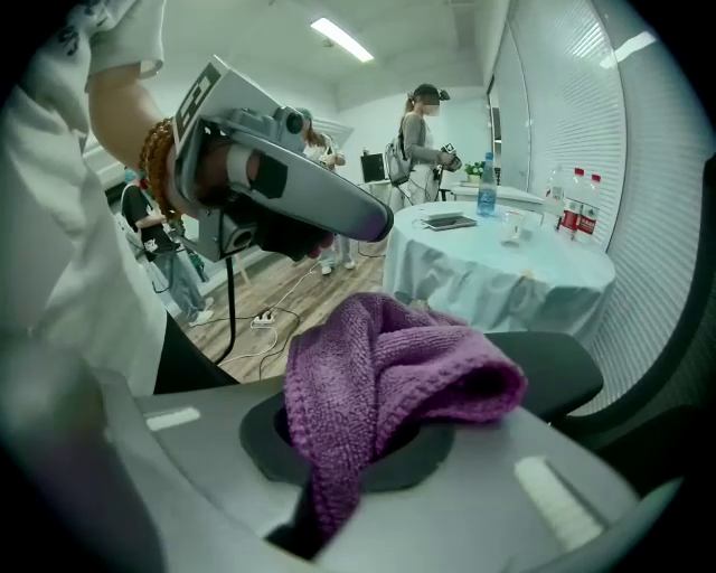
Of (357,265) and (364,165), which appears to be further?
(364,165)

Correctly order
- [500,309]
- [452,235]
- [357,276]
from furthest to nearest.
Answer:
1. [357,276]
2. [452,235]
3. [500,309]

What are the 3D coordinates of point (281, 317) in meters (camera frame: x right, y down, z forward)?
(-0.608, 0.315, 1.316)

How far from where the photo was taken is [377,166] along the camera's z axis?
277.2 cm

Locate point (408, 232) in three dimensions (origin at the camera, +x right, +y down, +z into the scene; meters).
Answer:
(0.152, -0.132, 0.450)

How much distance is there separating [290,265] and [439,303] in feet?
6.774

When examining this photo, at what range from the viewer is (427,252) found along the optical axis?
37.1 centimetres

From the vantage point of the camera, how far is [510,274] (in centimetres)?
23.5

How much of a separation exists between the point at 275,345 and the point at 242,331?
406 mm

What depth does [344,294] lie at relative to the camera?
1474 millimetres

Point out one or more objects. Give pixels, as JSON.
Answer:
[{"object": "purple knitted cloth", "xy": [393, 375]}]

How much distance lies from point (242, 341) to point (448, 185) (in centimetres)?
380.1

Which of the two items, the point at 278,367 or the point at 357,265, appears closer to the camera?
the point at 278,367

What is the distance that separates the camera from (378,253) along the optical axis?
6.865ft

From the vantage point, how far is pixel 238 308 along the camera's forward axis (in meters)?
1.485

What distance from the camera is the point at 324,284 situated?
1646mm

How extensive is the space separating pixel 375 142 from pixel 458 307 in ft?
13.352

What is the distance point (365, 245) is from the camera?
2354mm
